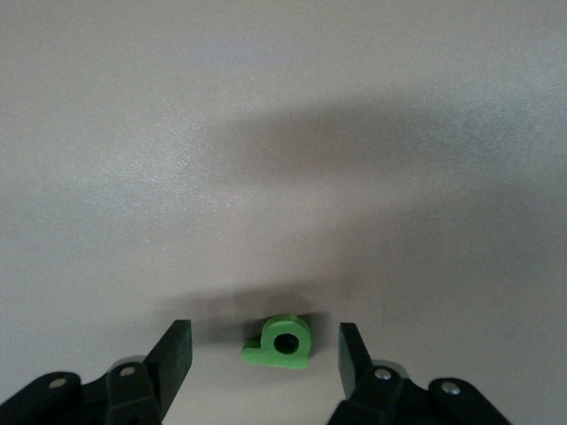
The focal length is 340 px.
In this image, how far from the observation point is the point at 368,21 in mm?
144

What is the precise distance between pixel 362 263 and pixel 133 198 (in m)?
0.111

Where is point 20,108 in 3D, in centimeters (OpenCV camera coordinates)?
(-11.8, -4.8, 15.2)

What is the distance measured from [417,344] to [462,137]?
0.330 ft

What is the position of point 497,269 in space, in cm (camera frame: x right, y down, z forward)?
(10.0, 2.5, 16.1)

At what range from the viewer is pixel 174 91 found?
150mm

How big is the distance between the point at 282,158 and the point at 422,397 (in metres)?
0.105

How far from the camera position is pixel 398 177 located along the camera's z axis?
6.09 inches

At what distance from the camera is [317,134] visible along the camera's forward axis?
0.152 m

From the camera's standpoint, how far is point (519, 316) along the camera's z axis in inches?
6.49

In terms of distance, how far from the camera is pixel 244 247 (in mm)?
161

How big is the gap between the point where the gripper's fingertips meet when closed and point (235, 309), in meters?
0.022

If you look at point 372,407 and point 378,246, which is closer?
point 372,407

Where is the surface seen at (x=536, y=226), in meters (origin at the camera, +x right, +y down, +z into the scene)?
(0.116, 0.005, 0.157)

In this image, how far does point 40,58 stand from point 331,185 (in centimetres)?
13.9

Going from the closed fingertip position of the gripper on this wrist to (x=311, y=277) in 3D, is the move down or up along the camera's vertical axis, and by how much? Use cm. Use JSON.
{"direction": "up", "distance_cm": 3.3}

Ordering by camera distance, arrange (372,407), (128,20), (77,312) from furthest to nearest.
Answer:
(77,312), (128,20), (372,407)

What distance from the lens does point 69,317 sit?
0.167 m

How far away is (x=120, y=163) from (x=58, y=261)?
5.7 centimetres

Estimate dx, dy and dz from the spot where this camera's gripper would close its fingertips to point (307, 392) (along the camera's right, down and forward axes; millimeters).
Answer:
(21, 27, 9)

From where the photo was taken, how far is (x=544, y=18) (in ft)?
0.469

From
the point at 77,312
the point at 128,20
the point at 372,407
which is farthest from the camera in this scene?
the point at 77,312

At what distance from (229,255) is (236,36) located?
0.317 feet

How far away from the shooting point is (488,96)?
0.148m

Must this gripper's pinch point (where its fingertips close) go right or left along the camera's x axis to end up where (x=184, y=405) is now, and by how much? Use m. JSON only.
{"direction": "left", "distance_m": 0.042}

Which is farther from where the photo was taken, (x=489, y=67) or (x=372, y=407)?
(x=489, y=67)
